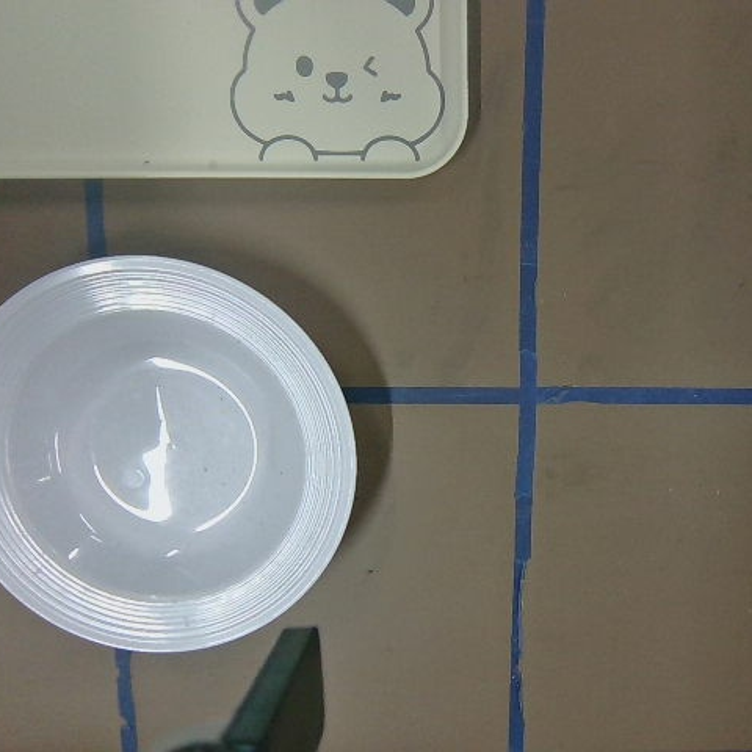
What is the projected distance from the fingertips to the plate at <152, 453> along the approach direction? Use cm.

Around 26.1 centimetres

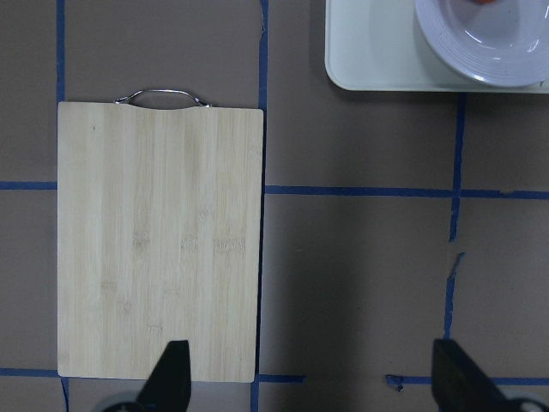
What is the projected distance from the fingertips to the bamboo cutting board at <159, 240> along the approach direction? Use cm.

Around 30.9 centimetres

